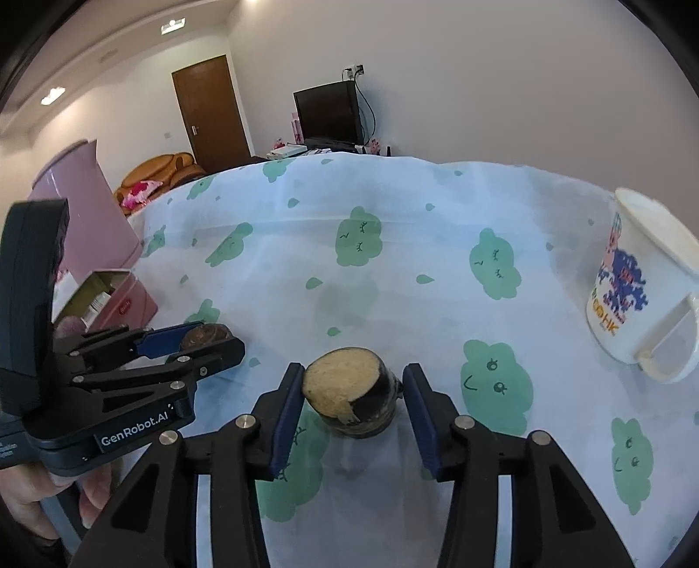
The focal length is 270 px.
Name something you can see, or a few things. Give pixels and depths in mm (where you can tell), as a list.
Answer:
- pink jug (83, 218)
- white mug (633, 297)
- cut fruit (351, 395): 98 mm

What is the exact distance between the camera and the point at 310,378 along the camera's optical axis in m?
0.109

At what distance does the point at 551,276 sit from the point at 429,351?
0.133 metres

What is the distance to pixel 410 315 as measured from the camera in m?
0.177

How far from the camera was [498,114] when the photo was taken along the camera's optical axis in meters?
0.791

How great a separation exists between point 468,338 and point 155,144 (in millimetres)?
4519

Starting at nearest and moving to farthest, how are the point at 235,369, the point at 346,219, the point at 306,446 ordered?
the point at 306,446 → the point at 235,369 → the point at 346,219

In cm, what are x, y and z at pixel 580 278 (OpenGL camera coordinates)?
(19.6, 1.9, -17.0)

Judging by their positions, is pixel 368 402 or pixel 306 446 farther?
pixel 306 446

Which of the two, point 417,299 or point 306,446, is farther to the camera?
point 417,299

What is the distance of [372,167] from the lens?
243 mm

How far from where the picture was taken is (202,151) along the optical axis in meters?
3.150

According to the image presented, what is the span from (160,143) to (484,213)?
175.40 inches

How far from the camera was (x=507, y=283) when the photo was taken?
18.4 centimetres

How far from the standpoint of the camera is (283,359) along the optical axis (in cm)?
16.4

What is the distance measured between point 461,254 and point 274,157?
2.269 m

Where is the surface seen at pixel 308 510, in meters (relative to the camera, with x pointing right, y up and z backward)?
(-0.021, -0.099, -0.097)

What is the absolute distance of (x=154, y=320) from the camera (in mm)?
208
